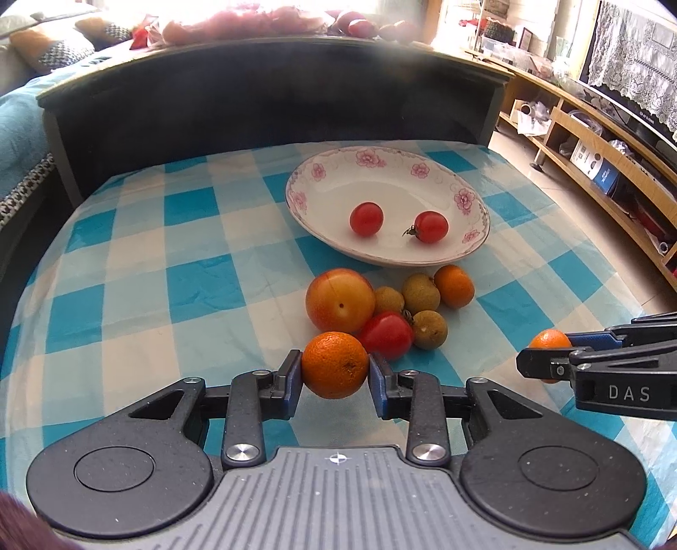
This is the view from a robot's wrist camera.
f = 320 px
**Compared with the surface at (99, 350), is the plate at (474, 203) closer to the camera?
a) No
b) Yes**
a

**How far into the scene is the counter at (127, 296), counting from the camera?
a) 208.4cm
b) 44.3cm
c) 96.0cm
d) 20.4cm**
d

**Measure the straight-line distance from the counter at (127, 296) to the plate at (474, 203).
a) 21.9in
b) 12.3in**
b

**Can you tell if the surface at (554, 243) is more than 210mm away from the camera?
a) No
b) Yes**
b

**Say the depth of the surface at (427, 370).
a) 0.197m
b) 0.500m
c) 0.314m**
a

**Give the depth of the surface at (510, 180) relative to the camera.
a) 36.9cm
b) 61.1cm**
a

